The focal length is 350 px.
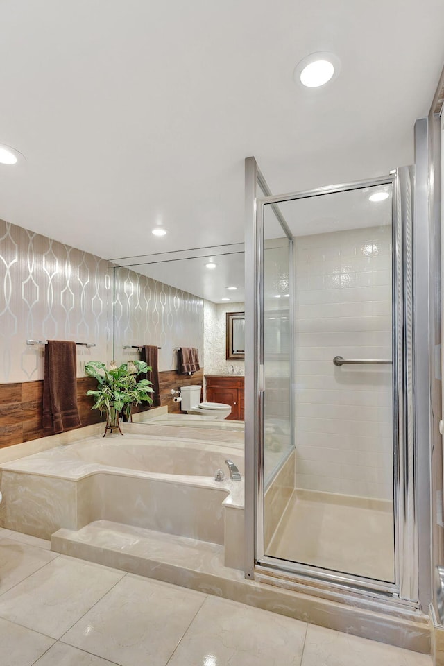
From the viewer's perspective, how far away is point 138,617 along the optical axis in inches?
66.0

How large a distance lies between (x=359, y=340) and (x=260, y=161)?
112 centimetres

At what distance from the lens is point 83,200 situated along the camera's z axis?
230 cm

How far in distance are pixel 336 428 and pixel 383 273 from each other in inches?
38.1

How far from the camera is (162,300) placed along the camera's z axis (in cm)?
349

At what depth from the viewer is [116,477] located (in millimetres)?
2375

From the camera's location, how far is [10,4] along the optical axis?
1020 millimetres

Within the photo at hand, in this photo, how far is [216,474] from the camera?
2.18 metres

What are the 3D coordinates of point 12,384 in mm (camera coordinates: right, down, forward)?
(-1568, 386, 2633)

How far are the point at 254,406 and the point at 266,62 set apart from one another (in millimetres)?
1457

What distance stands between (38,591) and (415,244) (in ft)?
8.35

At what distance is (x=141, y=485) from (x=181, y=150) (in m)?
2.01

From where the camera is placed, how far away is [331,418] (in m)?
2.18

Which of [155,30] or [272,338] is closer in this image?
[155,30]

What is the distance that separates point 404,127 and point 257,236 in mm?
808

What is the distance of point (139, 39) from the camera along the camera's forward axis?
3.72ft

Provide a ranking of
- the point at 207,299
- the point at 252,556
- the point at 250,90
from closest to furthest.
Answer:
the point at 250,90 → the point at 252,556 → the point at 207,299

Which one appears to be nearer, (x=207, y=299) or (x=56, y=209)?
(x=56, y=209)

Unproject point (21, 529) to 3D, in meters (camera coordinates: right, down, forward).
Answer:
(-1.38, 1.36, 2.43)

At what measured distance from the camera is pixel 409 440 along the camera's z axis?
1.56 meters

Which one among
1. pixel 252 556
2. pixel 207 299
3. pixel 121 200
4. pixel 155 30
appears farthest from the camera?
pixel 207 299

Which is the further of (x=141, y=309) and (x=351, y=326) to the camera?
(x=141, y=309)

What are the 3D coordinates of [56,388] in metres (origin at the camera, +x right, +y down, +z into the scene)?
(-1.36, 0.46, 2.90)
